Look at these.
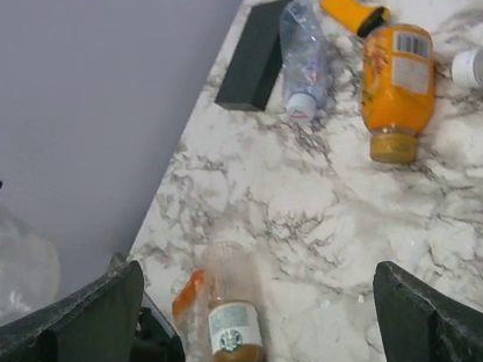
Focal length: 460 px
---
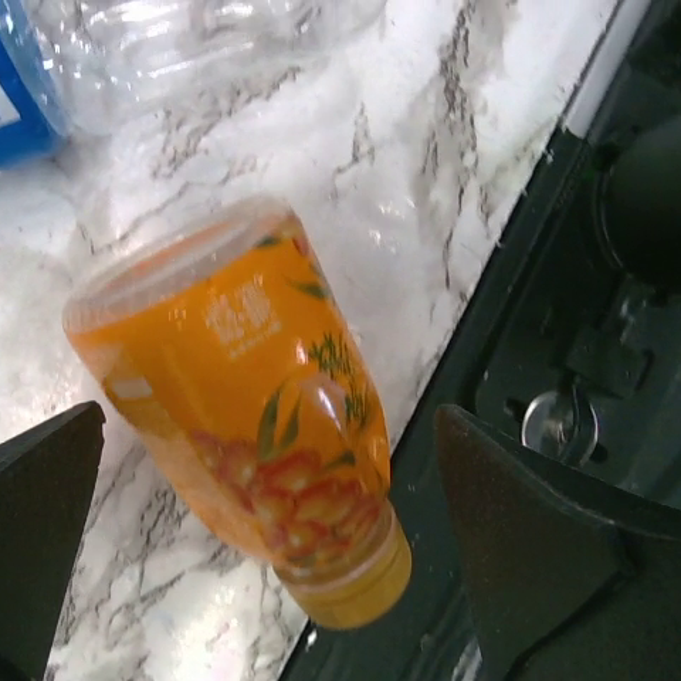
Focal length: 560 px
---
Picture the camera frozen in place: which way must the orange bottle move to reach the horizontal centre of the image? right
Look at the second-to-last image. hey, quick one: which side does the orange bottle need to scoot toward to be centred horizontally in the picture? left
